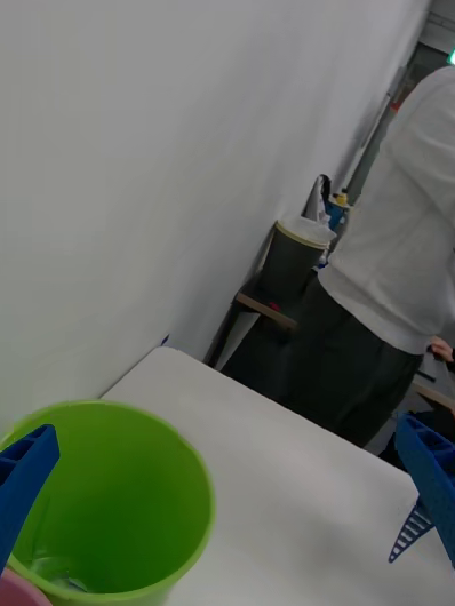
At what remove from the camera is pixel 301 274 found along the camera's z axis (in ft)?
5.42

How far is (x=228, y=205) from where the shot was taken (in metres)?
0.90

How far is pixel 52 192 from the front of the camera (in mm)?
370

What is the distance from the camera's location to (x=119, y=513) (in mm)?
438

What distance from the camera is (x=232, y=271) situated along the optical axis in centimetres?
125.7

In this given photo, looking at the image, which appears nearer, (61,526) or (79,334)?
(61,526)

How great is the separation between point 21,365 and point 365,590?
0.52 m

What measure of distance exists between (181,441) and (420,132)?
0.74 m

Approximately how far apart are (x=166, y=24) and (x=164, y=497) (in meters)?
0.43

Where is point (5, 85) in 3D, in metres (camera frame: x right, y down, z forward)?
(-0.137, -0.135, 0.278)

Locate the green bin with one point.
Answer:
(129, 510)

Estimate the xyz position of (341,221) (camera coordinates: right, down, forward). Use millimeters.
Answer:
(638, -458, 2518)

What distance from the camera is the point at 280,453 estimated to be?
74.9 centimetres

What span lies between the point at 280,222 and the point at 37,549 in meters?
1.35

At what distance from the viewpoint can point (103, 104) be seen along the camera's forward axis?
380 mm

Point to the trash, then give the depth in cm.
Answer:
[56,571], 44.6 cm

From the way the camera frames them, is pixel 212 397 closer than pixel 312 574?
No

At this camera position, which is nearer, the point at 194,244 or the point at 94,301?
the point at 94,301

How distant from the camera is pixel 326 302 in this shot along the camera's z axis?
1028 millimetres
